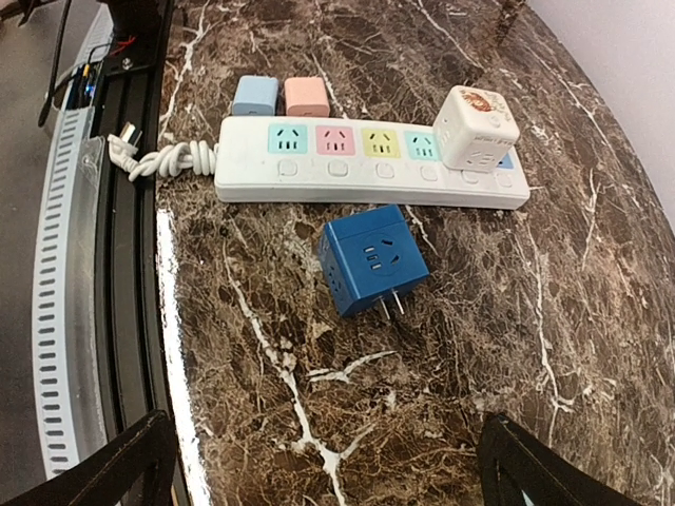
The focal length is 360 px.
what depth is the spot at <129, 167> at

11.3 inches

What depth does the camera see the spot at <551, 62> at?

19.2 inches

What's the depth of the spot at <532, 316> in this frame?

12.1 inches

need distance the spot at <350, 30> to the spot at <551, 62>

14.4 inches

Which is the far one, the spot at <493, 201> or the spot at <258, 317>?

The spot at <493, 201>

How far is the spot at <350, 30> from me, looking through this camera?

16.8 inches

